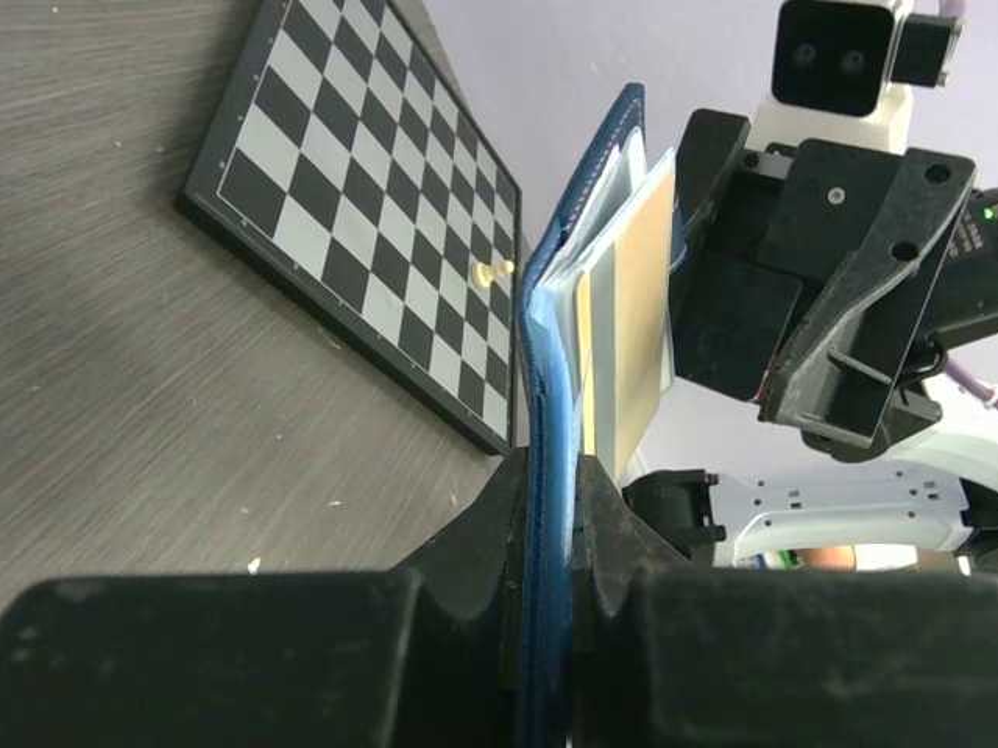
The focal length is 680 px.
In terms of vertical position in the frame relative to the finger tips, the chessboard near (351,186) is further up.
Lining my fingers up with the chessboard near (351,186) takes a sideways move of 13 cm left.
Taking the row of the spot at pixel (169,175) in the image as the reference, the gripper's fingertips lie below it.
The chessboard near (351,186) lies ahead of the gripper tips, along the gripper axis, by 28 cm.
